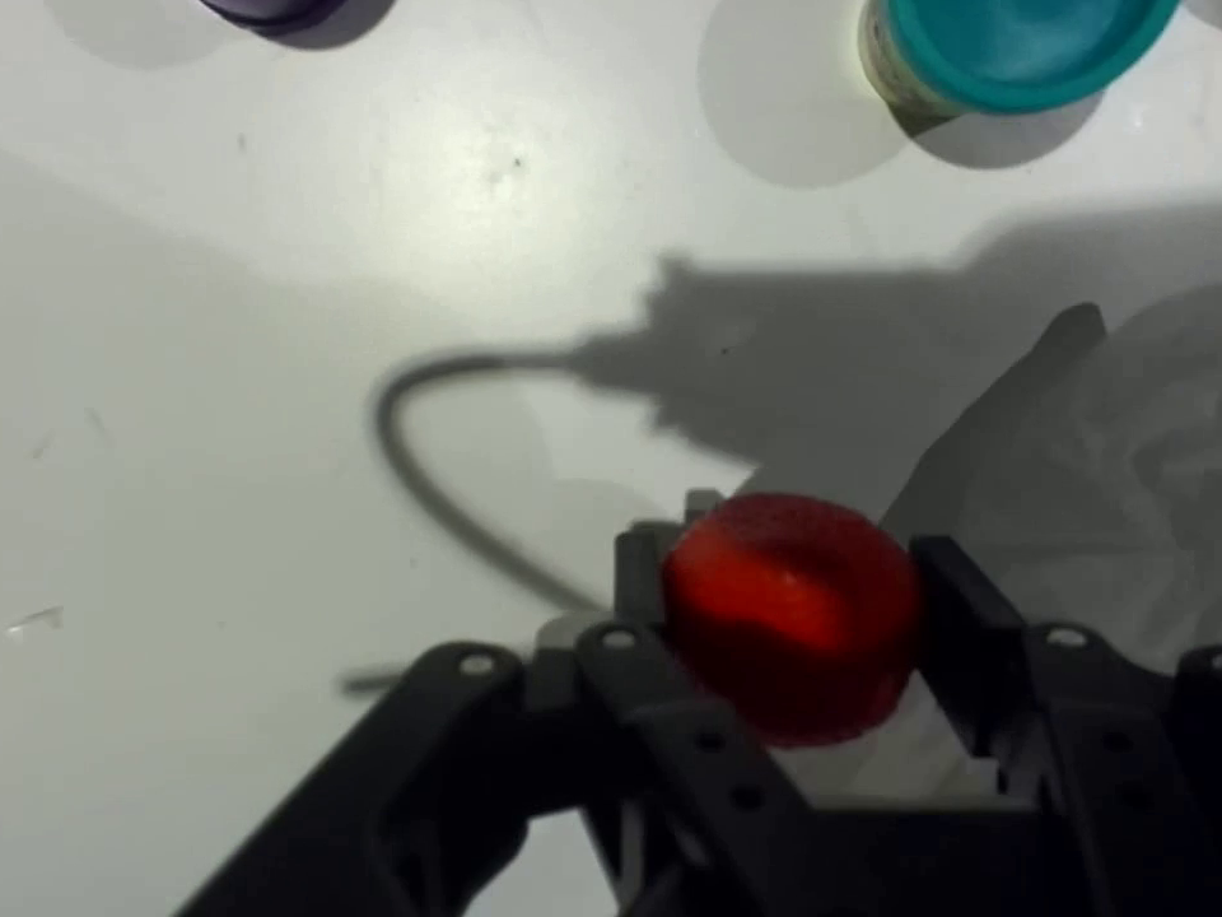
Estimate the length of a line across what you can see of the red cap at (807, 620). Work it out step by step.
Real span ≈ 4.3 cm
Opposite edges: (697, 522), (897, 700)
Span in pixels = sqrt((897 - 697)^2 + (700 - 522)^2) = 268 px
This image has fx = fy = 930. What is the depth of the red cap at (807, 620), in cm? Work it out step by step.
Distance = focal length * real span / span in pixels = 930 * 4.3 / 268 = 14.9 cm
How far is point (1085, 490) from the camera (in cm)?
19.7
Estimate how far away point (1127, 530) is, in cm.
19.1
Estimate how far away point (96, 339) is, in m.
0.231
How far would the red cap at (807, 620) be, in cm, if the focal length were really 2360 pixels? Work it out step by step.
Distance = focal length * real span / span in pixels = 2360 * 4.3 / 268 = 37.9 cm
